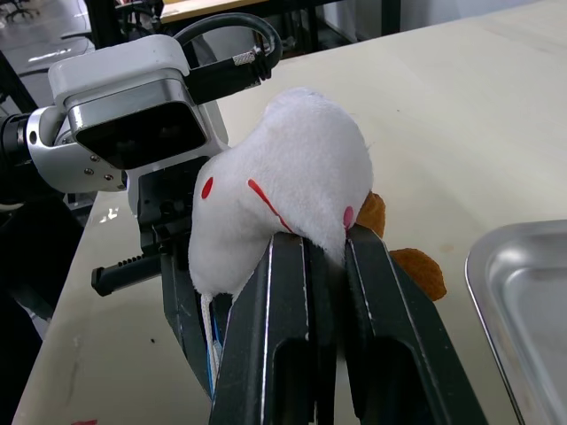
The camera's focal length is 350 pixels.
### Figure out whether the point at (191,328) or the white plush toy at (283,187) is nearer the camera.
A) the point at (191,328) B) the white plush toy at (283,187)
B)

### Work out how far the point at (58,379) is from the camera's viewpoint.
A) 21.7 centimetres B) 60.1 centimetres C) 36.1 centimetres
A)

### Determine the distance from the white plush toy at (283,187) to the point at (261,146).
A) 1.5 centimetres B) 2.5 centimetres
A)

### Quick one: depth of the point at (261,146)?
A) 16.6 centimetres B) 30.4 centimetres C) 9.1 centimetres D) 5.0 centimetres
C)

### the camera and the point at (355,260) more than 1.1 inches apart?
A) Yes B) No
A)

